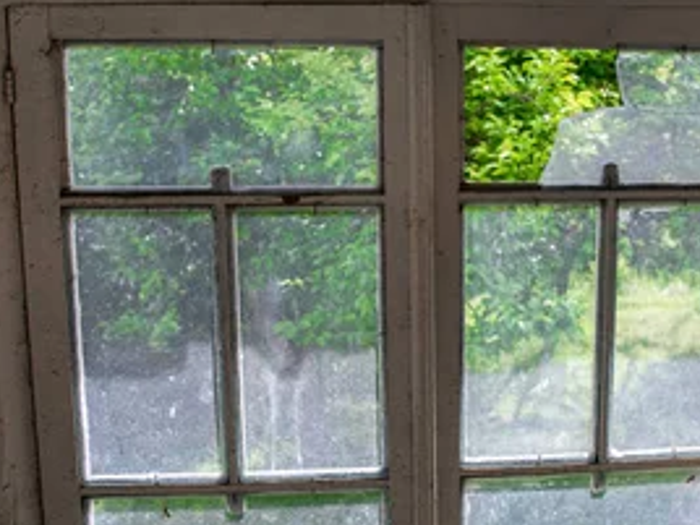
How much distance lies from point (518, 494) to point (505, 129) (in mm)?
632

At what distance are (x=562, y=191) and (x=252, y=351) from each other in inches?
22.3

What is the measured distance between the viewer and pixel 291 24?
1.56 m

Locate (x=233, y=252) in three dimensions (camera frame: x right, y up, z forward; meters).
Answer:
(-0.18, 0.02, 1.65)

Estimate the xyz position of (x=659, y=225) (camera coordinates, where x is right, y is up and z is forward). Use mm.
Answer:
(517, 61, 1631)

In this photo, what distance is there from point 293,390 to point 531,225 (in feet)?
1.56

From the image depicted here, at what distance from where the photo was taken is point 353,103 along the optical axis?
62.9 inches

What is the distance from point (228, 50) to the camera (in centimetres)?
159

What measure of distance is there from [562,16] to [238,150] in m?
0.55

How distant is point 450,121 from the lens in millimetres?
1591

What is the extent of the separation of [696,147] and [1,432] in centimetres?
121

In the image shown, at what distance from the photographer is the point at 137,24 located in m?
1.58

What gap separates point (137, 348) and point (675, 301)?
0.89 metres

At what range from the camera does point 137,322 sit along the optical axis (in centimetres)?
169

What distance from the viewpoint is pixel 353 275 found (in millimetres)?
1649

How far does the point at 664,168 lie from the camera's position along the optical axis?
161 cm

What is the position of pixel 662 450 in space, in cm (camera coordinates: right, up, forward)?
(55, -33, 171)

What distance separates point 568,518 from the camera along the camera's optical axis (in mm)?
1736
